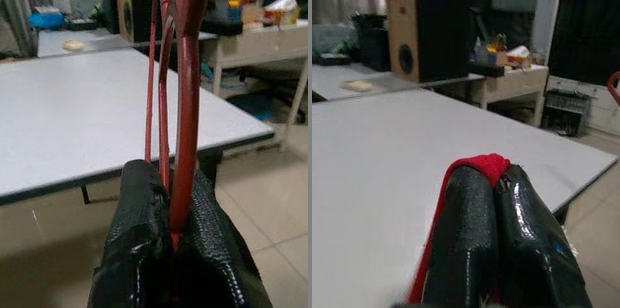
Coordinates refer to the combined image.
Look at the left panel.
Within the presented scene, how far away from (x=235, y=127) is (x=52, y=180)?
0.287m

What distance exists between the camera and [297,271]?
937 millimetres

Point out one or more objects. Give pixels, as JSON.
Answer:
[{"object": "hanger", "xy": [180, 116]}]

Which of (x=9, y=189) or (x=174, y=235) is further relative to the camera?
(x=9, y=189)

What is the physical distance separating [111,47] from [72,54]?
5.72 inches

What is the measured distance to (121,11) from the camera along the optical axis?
41.41 inches

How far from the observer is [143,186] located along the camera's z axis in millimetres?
71

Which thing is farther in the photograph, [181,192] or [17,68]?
[17,68]

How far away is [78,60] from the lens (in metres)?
0.832

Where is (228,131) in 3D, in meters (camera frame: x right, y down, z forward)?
(0.117, -0.036, 0.411)

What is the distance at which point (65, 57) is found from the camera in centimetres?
86.4

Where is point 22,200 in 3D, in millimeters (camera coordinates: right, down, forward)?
(-158, 56, 304)

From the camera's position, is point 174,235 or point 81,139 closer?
point 174,235

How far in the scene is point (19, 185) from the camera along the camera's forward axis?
0.317 meters

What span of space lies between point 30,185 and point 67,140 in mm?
108

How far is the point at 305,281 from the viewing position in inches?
35.79

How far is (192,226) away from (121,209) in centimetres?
1.8

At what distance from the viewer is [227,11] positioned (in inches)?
40.53
